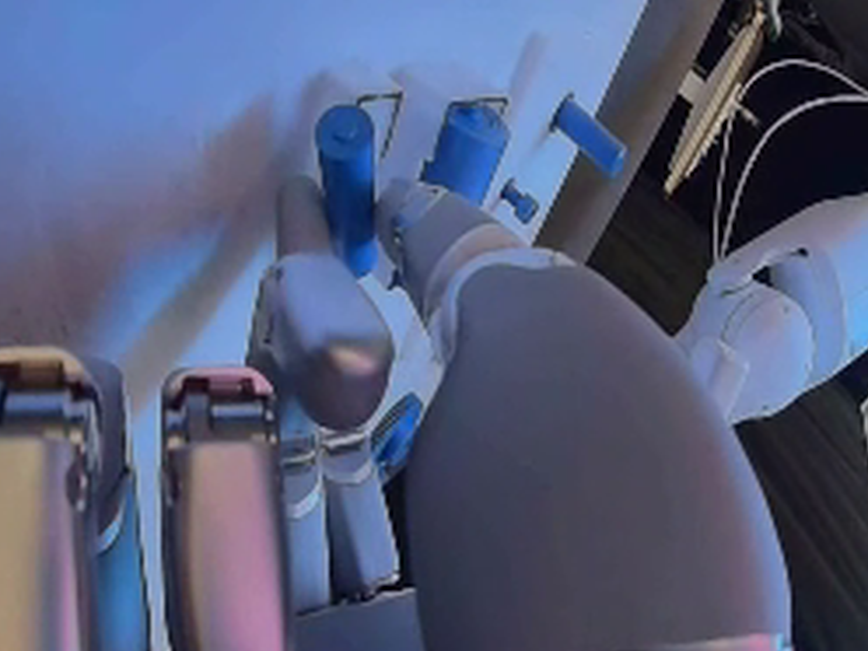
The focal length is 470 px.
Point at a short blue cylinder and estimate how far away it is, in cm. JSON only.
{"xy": [467, 152], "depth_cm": 14.7}
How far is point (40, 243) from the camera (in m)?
0.083
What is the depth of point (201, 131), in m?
0.102
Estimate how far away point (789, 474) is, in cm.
137.7
